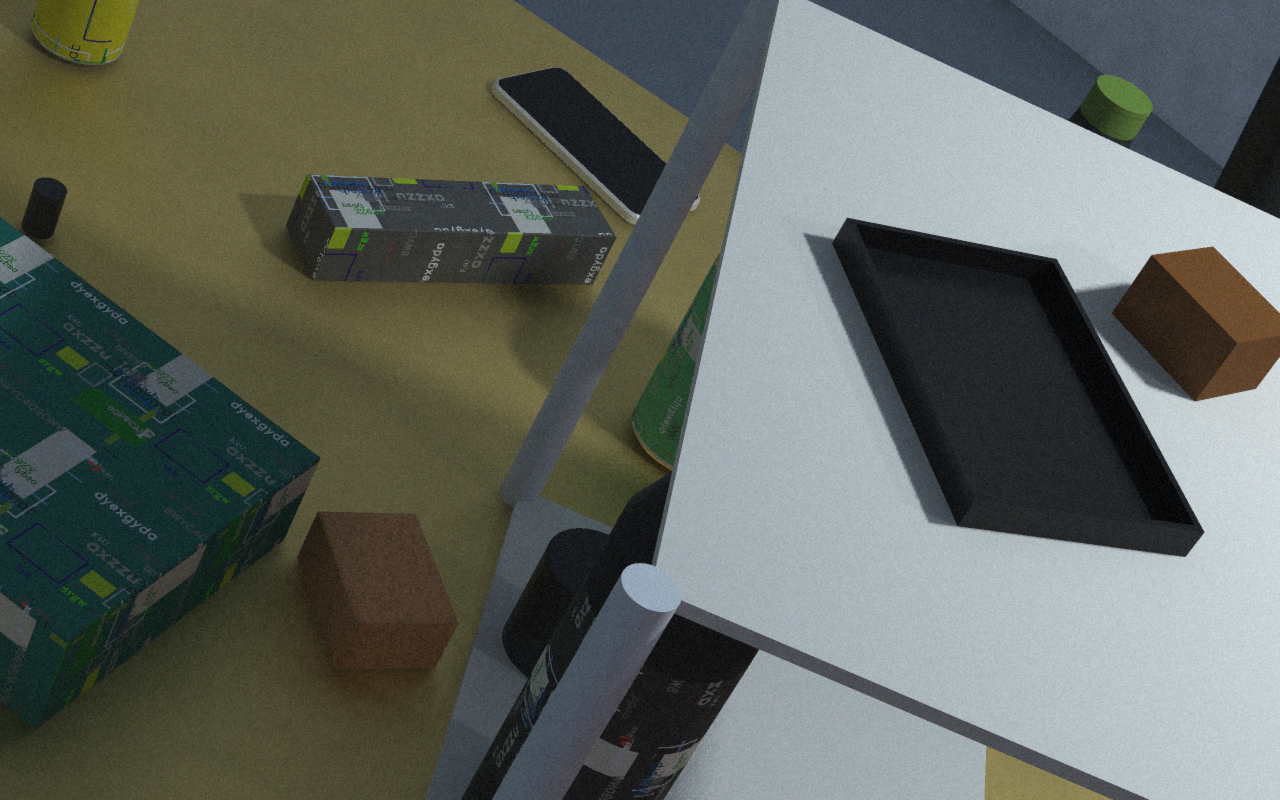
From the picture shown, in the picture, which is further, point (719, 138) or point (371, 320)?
point (371, 320)

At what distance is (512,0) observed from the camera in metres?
1.615

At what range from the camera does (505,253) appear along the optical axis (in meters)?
1.353

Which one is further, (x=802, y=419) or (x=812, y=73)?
(x=812, y=73)

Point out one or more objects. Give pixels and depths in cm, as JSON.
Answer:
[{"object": "phone", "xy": [585, 137], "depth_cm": 150.8}, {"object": "cylinder", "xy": [44, 208], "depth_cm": 122.4}]

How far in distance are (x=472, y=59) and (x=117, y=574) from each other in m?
0.617

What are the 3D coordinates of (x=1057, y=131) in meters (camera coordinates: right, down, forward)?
(0.184, -0.118, 1.056)

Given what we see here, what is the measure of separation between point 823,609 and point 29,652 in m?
0.391

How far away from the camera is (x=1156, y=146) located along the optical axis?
4.023 meters

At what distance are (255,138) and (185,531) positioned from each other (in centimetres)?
39.7

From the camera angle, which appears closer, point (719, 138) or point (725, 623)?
point (725, 623)

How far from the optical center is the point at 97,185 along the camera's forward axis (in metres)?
1.288

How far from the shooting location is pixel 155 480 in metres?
1.056

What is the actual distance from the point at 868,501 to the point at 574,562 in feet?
1.107

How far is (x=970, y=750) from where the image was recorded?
1.225 m

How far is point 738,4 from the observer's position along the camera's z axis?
3792 millimetres

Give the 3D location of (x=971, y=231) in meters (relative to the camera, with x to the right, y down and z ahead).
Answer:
(0.133, -0.067, 0.959)

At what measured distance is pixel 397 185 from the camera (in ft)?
4.371
